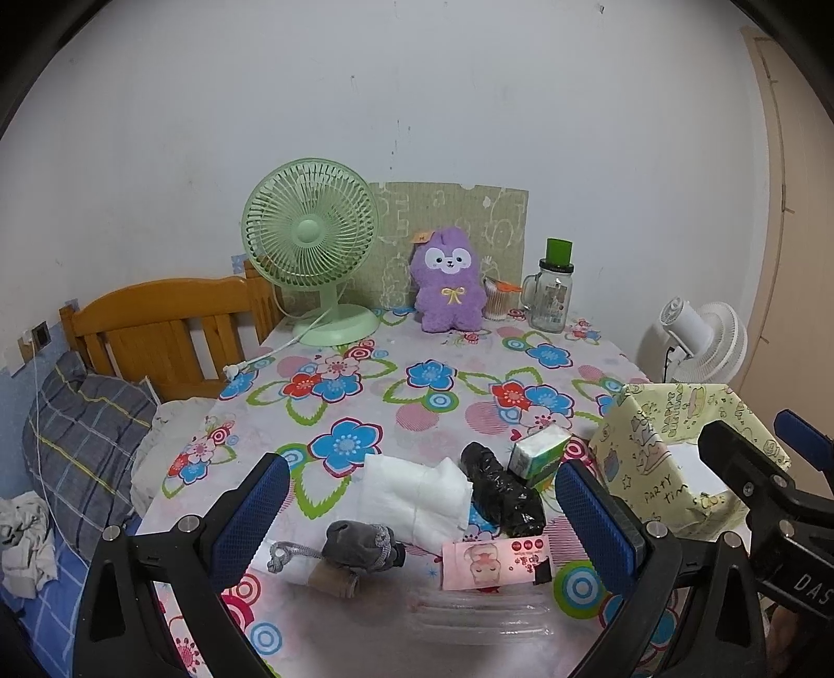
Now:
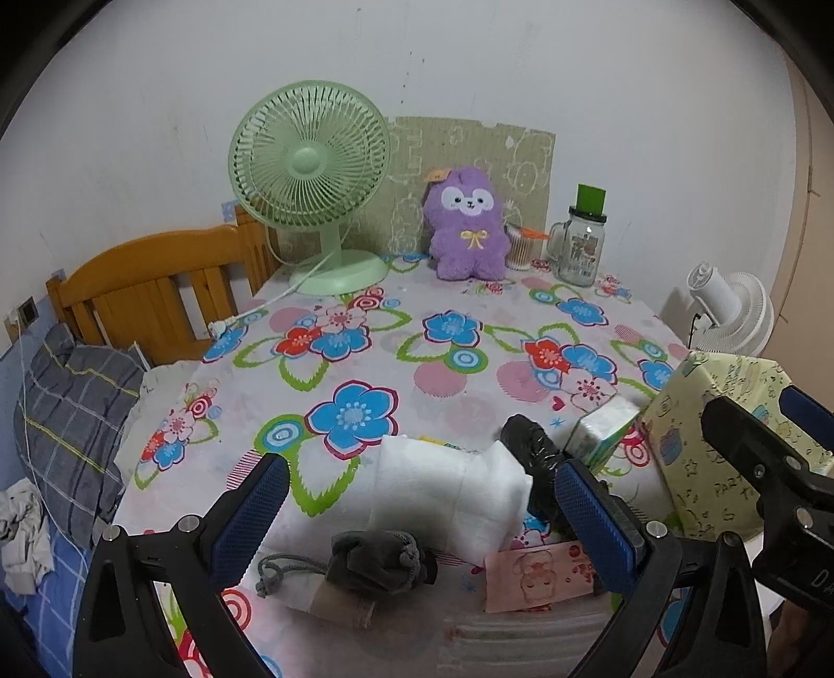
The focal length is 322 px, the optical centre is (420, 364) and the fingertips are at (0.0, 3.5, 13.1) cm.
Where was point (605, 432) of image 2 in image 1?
[536, 451]
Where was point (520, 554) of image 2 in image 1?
[470, 545]
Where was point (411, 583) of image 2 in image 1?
[383, 560]
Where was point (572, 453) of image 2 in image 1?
[513, 469]
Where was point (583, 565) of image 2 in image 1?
[525, 558]
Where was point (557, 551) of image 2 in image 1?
[502, 545]
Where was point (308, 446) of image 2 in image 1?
[310, 467]
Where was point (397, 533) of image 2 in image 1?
[375, 525]
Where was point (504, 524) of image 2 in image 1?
[454, 519]
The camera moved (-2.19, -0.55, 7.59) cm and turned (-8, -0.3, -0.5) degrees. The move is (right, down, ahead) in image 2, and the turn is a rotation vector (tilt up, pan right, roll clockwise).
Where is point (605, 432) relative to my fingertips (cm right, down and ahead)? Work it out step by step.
Match in image 1: (536, 451)
Lens distortion: too large to triangulate
Depth by eye ≈ 17.6 cm
Right of the camera ≈ 11.7 cm
Down from the camera ≈ 4.3 cm
From the fingertips = (right, down, depth) − fingertips = (11.7, 4.3, 17.6) − (0.0, 3.5, 13.1) = (11.7, 0.8, 4.5) cm
Is that point where the fingertips would close? no
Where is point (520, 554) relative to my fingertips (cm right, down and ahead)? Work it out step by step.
Match in image 1: (470, 545)
Lens distortion: noticeable, but triangulation still works here
Without the rotation = (470, 545) rotated by (8, 0.3, 0.5) degrees = (467, 490)
Disparity in y = 490 − 554 = -64 px
Pixels from centre = 490 − 364 = 126 px
Depth = (focal length × move down − pixels from centre × move ahead) ÷ disparity = (322 × (-0.55) − 126 × 7.59) ÷ (-64) = (-177.1 − 956.34) ÷ (-64) = -1133.44 ÷ (-64) = 17.7 cm
Right of the camera ≈ 6.6 cm
Down from the camera ≈ 12.4 cm
From the fingertips = (right, down, depth) − fingertips = (6.6, 12.4, 17.7) − (0.0, 3.5, 13.1) = (6.6, 8.9, 4.6) cm
Is that point where the fingertips would close? no
